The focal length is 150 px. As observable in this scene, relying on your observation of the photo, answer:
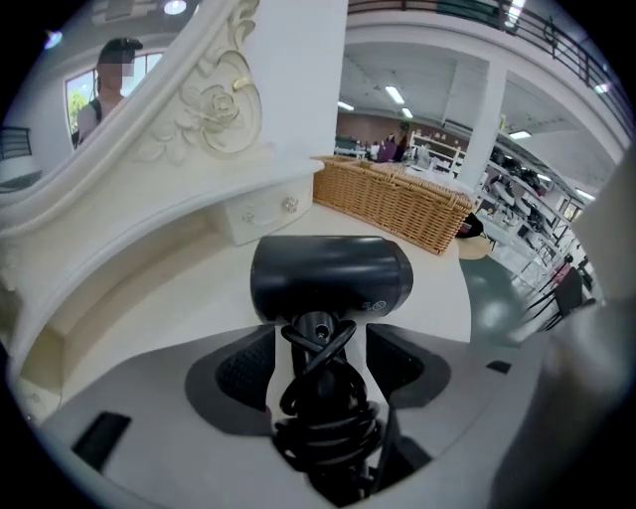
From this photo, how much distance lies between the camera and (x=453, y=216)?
17.8 cm

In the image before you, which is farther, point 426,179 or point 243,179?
point 426,179

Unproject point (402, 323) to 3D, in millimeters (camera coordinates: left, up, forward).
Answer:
(-86, -73, 136)

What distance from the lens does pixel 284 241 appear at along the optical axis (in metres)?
0.111

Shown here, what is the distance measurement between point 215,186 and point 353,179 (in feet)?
0.707

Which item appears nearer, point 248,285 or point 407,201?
point 248,285

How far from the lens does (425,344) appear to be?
64mm

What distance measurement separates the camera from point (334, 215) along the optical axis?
285 millimetres

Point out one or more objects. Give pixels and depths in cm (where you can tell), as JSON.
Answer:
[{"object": "barrel", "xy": [330, 278], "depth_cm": 8.6}, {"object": "handle", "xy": [324, 398]}]

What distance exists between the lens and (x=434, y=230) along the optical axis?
8.10 inches

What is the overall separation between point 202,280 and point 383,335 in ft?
0.646

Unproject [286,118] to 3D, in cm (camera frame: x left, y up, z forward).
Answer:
(7.4, 30.0, 26.3)

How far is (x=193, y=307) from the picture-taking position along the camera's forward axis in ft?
0.420

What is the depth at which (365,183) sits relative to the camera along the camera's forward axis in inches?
9.47

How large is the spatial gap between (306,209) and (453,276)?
0.914 feet

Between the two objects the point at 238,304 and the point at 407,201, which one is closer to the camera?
the point at 238,304

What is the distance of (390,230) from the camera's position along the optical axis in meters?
0.253

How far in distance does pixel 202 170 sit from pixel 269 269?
0.224m
